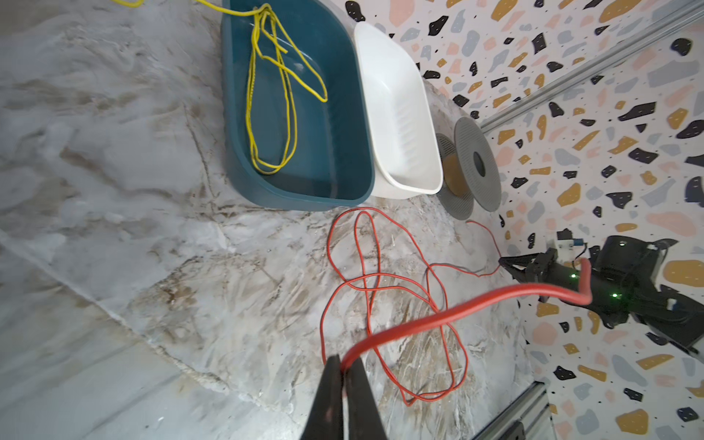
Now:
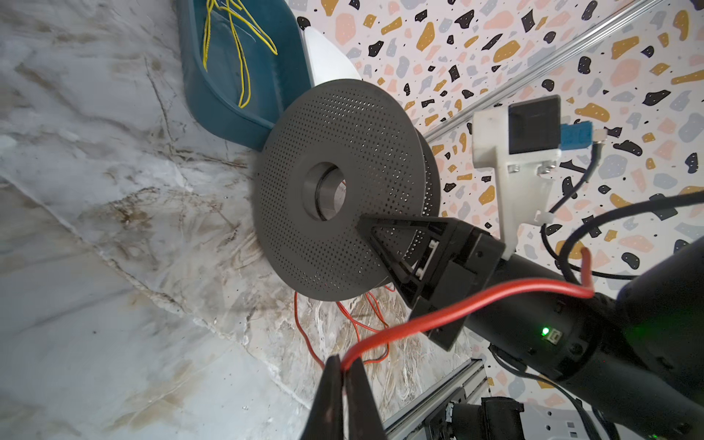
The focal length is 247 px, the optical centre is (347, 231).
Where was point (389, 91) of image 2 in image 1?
[452, 75]
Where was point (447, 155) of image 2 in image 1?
[518, 143]
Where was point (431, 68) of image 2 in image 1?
[508, 41]
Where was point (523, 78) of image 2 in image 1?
[641, 39]
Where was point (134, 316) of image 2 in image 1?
[182, 403]
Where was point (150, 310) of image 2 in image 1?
[198, 393]
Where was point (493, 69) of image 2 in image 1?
[596, 32]
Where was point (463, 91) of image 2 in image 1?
[549, 64]
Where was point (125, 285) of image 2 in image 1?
[173, 371]
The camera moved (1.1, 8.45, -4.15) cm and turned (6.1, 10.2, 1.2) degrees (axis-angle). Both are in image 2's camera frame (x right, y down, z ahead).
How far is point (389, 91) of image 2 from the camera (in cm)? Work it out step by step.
Same point in image 1: (452, 75)
Lens distortion: small, but non-square pixels can throw off triangulation
Depth: about 74.3 cm
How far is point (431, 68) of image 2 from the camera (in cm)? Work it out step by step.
Same point in image 1: (508, 41)
Lens distortion: small, but non-square pixels can throw off triangulation
Depth: about 69.5 cm
